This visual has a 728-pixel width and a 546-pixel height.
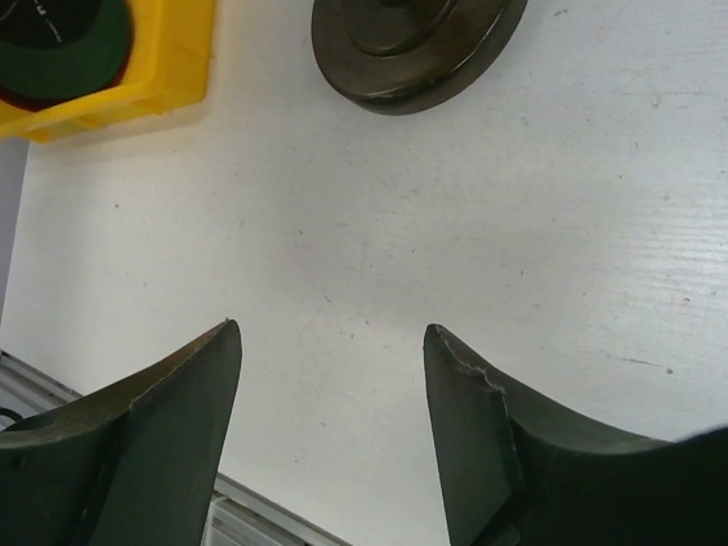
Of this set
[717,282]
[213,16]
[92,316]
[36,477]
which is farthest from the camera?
[92,316]

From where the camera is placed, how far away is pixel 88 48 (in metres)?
0.544

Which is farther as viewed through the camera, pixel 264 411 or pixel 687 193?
pixel 264 411

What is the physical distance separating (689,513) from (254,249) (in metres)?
0.384

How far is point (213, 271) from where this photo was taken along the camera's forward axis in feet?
1.419

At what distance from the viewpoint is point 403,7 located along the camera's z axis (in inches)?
12.26

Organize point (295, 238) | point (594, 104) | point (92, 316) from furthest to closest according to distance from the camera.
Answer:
1. point (92, 316)
2. point (295, 238)
3. point (594, 104)

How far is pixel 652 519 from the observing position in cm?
4.6

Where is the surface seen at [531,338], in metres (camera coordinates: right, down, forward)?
(0.092, 0.036, 0.277)

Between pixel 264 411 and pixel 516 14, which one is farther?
pixel 264 411

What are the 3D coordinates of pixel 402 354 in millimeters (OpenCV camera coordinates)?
(24, 52, 321)

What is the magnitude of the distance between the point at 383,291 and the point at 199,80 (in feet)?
0.887

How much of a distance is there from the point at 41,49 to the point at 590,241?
581 mm

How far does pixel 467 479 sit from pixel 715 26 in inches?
10.22

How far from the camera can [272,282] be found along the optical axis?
1.284ft

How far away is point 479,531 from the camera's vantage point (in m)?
0.089

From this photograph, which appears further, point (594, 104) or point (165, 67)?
point (165, 67)

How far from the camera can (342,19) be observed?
34.2 centimetres

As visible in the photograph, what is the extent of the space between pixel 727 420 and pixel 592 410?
0.056 metres

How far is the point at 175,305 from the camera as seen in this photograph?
0.458 meters

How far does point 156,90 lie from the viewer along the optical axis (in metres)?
0.414

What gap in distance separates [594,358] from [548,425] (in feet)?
0.666

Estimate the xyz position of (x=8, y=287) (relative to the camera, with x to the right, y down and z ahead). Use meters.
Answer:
(-0.489, 0.020, 0.675)
